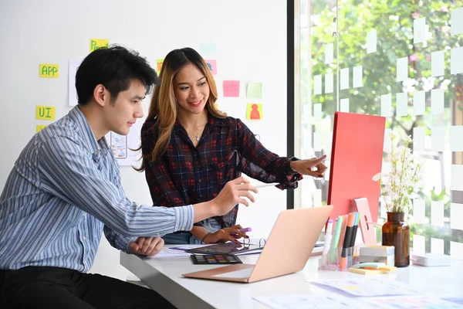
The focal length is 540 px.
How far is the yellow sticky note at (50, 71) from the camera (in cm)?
309.8
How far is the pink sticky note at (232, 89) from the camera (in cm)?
343.0
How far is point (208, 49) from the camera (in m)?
3.39
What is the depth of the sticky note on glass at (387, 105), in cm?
287.9
